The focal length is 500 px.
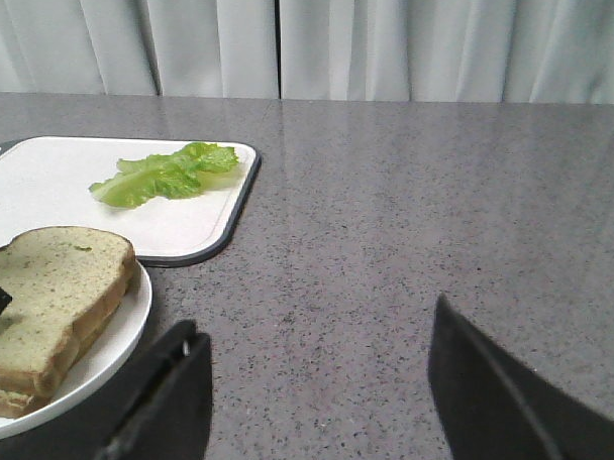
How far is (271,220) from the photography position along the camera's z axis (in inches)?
19.17

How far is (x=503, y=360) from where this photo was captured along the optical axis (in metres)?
0.089

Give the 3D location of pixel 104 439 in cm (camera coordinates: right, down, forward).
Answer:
(-2.8, 2.9, 7.0)

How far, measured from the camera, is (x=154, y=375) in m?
0.088

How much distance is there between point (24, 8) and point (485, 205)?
2.320 feet

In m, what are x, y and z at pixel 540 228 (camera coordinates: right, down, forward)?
(0.220, -0.002, 0.471)

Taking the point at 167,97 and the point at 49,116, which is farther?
the point at 167,97

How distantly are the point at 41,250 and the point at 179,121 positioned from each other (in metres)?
0.371

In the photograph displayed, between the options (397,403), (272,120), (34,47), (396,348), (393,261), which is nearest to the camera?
(397,403)

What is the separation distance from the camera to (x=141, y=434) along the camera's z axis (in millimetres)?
77

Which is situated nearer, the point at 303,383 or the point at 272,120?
the point at 303,383

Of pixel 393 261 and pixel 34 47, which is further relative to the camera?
pixel 34 47

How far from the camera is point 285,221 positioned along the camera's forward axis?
48.5 cm

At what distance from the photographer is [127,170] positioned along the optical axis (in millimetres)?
526

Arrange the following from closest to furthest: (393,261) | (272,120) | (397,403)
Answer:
1. (397,403)
2. (393,261)
3. (272,120)

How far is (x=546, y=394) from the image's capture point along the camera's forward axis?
0.257ft

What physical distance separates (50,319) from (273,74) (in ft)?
1.791

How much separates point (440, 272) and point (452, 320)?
0.322 m

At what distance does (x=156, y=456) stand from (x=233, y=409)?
23.8 centimetres

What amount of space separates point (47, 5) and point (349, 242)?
23.81 inches

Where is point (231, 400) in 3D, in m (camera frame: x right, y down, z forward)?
(-0.047, 0.106, 0.314)

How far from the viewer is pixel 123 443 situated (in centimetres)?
7.0

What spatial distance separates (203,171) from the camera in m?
0.558
